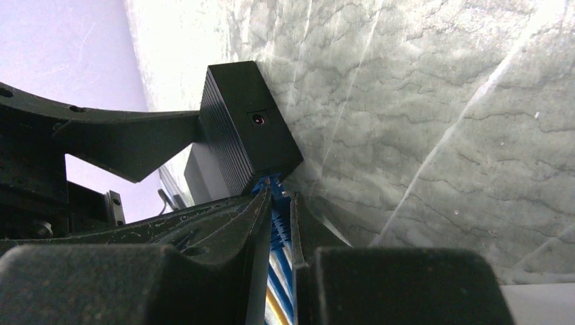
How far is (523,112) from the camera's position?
66 millimetres

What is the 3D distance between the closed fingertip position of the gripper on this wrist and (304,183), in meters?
0.015

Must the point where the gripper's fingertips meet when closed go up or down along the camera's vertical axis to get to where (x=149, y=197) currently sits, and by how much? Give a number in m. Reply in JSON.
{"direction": "down", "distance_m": 0.073}

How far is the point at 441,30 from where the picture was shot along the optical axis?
0.251ft

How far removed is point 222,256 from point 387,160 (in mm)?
65

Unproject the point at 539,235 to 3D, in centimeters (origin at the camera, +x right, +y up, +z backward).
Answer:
(5.9, -1.8, -6.9)

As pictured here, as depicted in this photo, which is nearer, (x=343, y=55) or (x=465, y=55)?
(x=465, y=55)

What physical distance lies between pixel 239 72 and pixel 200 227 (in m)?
0.083

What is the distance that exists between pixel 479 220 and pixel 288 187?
0.350ft

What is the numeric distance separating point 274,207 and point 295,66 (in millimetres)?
68

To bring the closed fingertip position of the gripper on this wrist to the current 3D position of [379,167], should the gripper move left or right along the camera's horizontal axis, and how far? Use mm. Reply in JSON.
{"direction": "right", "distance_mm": 37}

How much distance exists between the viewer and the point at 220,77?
0.152 metres

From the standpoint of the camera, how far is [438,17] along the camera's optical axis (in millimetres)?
76

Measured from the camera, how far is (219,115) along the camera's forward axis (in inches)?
6.12

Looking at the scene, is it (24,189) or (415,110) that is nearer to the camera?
(415,110)

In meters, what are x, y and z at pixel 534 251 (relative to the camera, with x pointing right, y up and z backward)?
(0.059, -0.022, -0.071)

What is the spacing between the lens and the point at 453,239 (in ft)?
0.292

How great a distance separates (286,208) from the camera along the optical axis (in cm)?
14.8

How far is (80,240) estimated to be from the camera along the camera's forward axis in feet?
0.399

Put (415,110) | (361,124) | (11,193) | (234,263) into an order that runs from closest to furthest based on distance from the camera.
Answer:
(234,263)
(415,110)
(361,124)
(11,193)

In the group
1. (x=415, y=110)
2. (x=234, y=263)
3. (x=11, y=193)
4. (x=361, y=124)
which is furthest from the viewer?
(x=11, y=193)

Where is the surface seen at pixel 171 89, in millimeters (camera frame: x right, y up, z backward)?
(-158, 93, -381)

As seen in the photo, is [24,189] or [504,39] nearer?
[504,39]

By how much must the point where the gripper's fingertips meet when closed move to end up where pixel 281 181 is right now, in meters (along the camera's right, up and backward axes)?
(0.000, 0.008, -0.011)

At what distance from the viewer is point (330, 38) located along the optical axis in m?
0.112

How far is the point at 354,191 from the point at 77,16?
65.9cm
